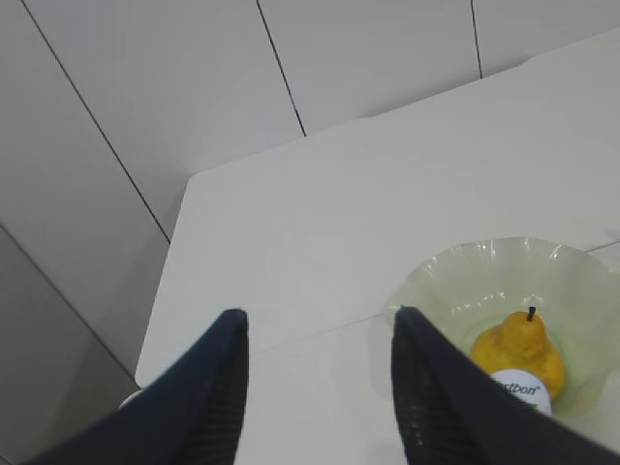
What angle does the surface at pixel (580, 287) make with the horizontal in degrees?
59 deg
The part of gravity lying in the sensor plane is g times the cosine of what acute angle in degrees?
33 deg
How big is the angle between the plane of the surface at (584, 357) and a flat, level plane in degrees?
34 deg
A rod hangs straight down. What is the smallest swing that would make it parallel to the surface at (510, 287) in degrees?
41 deg
